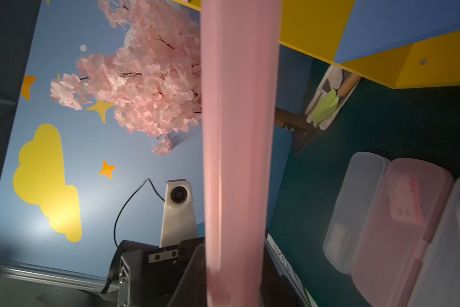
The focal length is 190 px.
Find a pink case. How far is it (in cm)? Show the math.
Position in the image: (416, 185)
Edges: (371, 304), (425, 161)
Span in the image = sqrt((425 - 371)**2 + (304 - 161)**2) = 153 px
Actual span ~ 21.5 cm
Depth = focal length * actual span / span in the image = 190 * 21.5 / 153 = 26.7 cm
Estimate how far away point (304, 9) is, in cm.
30.0
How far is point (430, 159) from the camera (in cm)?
27.2
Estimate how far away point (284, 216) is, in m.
0.61
